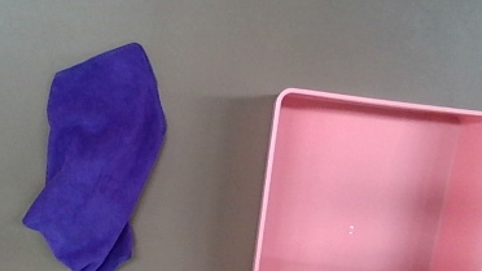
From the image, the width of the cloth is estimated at 12.0 cm.
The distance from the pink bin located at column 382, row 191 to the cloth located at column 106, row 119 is 33.3 cm.
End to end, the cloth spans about 26.3 cm.
